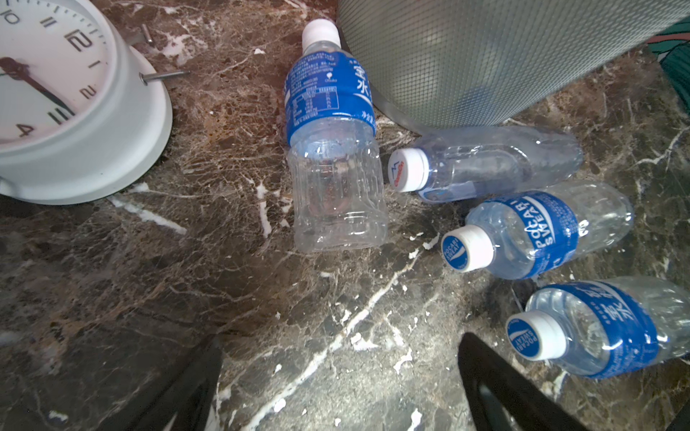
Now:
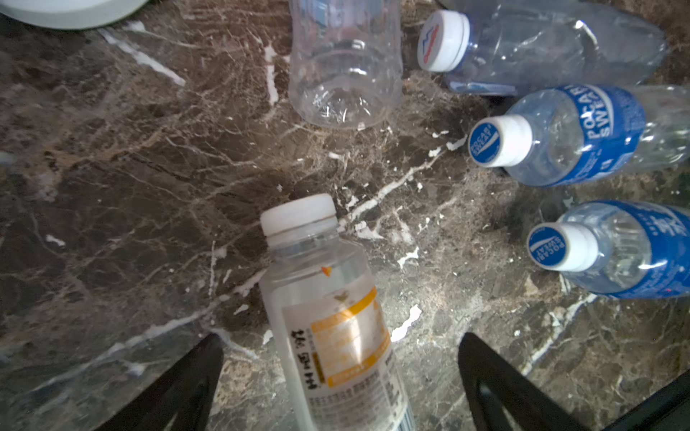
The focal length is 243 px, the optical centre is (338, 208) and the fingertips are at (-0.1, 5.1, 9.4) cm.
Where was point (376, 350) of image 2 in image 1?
out of view
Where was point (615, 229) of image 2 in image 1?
[575, 315]
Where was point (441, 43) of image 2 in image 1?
[407, 174]
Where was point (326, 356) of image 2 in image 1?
out of view
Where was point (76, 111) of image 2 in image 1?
[84, 276]
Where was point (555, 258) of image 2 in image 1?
[532, 350]
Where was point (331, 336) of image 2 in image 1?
out of view
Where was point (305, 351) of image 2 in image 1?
out of view
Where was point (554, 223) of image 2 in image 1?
[525, 314]
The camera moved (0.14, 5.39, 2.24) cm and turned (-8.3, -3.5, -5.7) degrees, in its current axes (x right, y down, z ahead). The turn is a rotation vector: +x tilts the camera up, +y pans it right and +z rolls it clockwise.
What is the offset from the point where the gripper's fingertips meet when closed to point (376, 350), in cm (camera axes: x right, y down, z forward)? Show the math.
Match in image 1: out of view, so can't triangulate
Depth by eye ≈ 10.5 cm
Right of the camera ≈ 1.7 cm
Down from the camera ≈ 5.8 cm
From the fingertips = (right, down, depth) - fingertips = (1.7, 5.8, 10.5) - (-0.1, 5.1, 9.4) = (1.8, 0.7, 1.1) cm
Would the fingertips close on that exact spot? maybe
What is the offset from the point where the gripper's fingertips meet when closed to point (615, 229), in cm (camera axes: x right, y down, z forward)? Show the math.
Match in image 1: (575, 315)
Lens distortion: small
Corrected for the turn = (575, 315) rotated by (8.3, 3.5, 5.7) degrees = (580, 304)
Shift in y = 304 - 229 = 75 px
Pixels from centre = 304 - 208 = 96 px
Depth = (focal length · move down - pixels from centre · move ahead) / shift = (243 · 5.39 - 96 · 2.24) / 75 = (1309.77 - 215.04) / 75 = 1094.73 / 75 = 14.6 cm
Right of the camera ≈ 16.8 cm
Down from the camera ≈ 1.2 cm
From the fingertips = (right, down, depth) - fingertips = (16.8, 1.2, 14.6) - (-0.1, 5.1, 9.4) = (16.9, -3.9, 5.2) cm
Would the fingertips close on that exact spot? no
